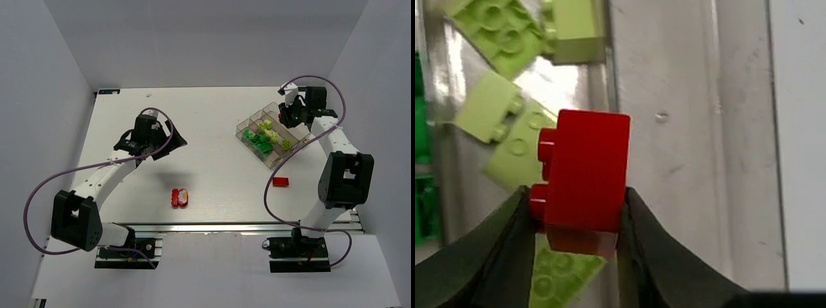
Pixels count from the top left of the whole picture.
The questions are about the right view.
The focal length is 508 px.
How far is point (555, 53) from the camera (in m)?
0.255
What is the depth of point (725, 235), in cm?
30.0
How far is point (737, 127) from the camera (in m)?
0.282
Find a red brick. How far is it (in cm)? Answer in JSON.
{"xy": [587, 162], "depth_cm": 12.8}
